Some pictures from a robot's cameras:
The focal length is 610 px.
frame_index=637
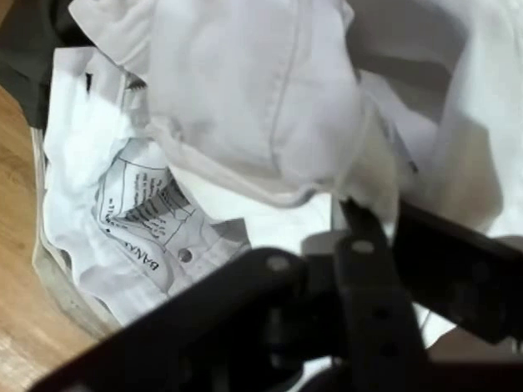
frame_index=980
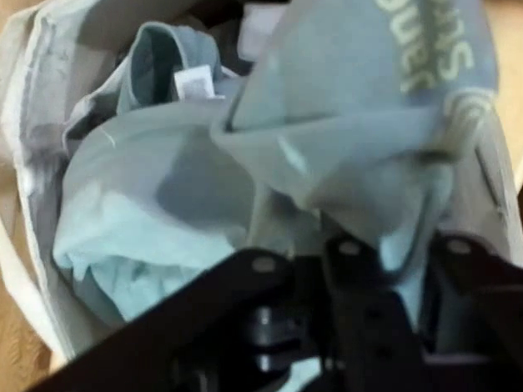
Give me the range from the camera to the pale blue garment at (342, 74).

About 140 mm from the camera.

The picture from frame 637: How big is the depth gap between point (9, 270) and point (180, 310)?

That's about 990 mm.

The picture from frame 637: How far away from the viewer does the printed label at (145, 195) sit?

Depth: 326 mm.

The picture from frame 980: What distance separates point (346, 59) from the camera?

Approximately 139 mm.

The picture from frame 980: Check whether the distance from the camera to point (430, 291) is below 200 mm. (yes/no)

yes

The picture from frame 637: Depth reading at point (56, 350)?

Looks like 1170 mm.

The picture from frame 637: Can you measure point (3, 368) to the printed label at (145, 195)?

Approximately 977 mm.

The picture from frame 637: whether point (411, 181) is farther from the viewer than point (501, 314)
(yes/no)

yes

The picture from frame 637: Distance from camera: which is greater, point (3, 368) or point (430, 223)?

Probably point (3, 368).

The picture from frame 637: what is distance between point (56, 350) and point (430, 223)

Somewhere around 1147 mm.

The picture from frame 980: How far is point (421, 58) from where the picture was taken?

135 mm, roughly.

